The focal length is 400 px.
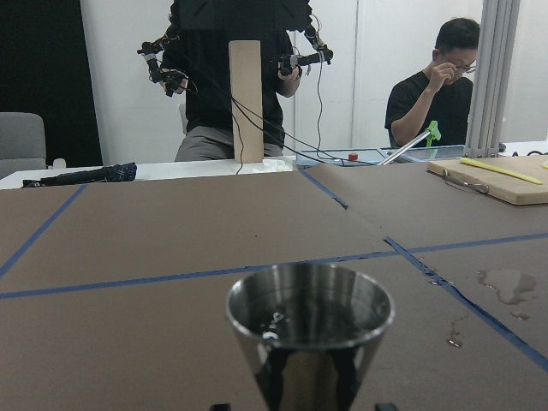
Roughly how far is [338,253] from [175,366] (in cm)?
21.4

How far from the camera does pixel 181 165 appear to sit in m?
1.346

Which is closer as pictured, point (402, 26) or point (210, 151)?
point (210, 151)

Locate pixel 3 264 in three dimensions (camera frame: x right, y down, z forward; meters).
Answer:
(-0.281, 0.059, 0.412)

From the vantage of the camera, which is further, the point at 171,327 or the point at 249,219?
the point at 249,219

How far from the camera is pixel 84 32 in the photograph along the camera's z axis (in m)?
2.169

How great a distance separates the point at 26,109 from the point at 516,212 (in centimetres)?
240.1

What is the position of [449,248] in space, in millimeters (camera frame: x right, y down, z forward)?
(189, 44, 429)

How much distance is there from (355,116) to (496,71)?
2024 mm

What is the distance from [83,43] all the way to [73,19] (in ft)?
0.412

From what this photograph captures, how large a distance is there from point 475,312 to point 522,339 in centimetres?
3.8

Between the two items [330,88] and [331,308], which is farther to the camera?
[330,88]

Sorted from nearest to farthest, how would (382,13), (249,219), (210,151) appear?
1. (249,219)
2. (210,151)
3. (382,13)

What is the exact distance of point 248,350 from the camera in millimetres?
120

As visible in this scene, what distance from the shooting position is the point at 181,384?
0.806 ft

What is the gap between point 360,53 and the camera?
8.683 ft

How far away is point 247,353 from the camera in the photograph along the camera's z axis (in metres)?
0.122

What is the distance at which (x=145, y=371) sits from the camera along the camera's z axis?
0.846ft

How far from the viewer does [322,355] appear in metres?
0.110

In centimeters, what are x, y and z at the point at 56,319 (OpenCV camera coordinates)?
(-17.3, 8.9, 31.5)

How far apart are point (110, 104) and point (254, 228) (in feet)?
7.202

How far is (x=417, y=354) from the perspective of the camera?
10.51 inches

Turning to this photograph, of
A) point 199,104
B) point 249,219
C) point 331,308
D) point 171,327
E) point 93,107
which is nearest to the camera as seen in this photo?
point 331,308
